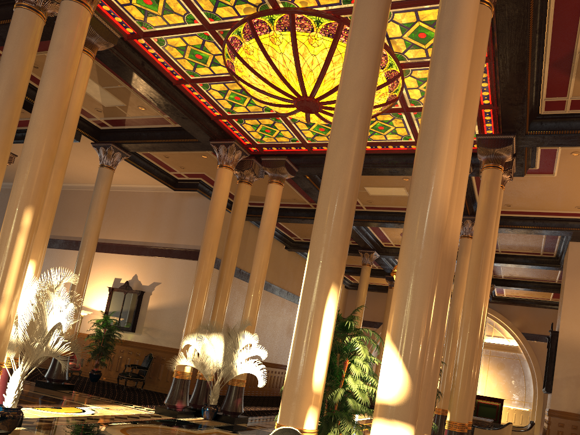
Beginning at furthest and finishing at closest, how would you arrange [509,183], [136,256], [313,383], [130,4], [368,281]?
1. [368,281]
2. [136,256]
3. [509,183]
4. [130,4]
5. [313,383]

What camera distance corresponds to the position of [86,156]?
15.5 meters

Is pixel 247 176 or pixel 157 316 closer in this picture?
pixel 247 176

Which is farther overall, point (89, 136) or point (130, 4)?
point (89, 136)

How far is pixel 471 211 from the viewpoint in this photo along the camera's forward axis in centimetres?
1301

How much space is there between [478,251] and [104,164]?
9.05 meters

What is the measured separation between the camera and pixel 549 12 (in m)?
6.50

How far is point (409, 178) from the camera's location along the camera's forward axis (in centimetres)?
1218

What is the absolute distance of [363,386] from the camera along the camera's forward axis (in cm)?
443

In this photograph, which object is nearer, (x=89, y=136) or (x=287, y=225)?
(x=89, y=136)

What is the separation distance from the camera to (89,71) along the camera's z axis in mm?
8099

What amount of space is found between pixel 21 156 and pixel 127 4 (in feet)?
10.1

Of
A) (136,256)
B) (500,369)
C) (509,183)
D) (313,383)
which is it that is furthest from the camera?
(500,369)

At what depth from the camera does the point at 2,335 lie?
5845 millimetres

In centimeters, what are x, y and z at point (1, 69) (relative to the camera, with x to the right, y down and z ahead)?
(-362, -180, 707)

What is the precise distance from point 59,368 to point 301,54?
28.6 ft

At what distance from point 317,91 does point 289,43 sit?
34.4 inches

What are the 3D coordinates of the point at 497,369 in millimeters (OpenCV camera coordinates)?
(10054, 7192, 22642)

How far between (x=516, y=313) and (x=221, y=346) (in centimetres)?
1801

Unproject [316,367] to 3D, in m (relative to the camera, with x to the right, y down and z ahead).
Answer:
(0.23, 1.24, 4.04)

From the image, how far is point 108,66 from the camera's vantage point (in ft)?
31.0

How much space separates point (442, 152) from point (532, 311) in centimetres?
2209

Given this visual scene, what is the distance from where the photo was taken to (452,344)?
39.4 ft
